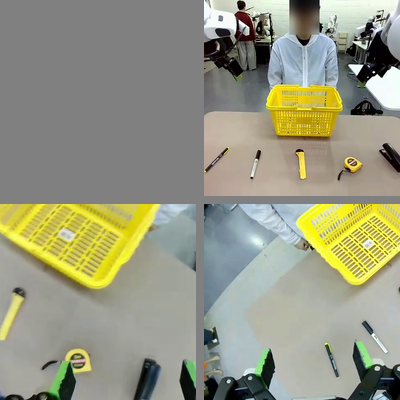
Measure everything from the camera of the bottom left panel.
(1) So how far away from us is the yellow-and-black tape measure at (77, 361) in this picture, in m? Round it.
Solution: 0.46 metres.
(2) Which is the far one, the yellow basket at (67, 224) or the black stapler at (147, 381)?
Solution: The yellow basket.
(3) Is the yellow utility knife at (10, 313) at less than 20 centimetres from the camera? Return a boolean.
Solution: False
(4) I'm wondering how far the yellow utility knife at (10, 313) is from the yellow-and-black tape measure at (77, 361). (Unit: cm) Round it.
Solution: 21 centimetres.
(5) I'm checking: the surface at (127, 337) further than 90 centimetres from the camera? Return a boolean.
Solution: False
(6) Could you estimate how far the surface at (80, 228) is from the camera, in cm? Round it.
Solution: 53 centimetres.
